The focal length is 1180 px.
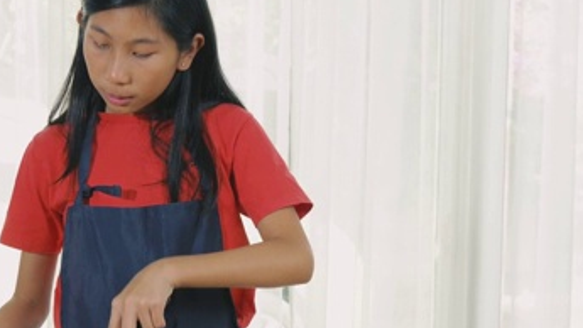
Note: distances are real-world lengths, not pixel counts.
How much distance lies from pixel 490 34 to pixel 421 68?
227mm

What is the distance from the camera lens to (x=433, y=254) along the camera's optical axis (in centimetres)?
330

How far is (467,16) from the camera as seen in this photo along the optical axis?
328 cm

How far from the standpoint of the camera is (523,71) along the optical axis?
3331mm

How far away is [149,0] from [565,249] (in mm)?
1859

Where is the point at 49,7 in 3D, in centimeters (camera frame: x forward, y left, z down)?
(295, 60, -39)

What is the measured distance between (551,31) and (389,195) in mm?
649

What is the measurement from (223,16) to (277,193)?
1.22 meters

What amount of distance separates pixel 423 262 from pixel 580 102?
2.11ft

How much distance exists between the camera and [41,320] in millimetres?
2049

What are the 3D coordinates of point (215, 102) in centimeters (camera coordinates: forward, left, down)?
(203, 13, -11)

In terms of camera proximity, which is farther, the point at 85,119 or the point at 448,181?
the point at 448,181

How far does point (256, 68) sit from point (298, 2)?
0.21 meters

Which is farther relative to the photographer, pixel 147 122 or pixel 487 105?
pixel 487 105

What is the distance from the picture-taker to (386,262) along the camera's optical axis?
10.7ft

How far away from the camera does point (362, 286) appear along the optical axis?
3197mm

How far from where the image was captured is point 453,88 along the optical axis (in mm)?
3269

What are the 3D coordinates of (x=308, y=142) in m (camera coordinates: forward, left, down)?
(3.14, -0.04, -0.06)

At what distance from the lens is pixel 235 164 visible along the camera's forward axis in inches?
78.7

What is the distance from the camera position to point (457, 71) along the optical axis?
327 cm
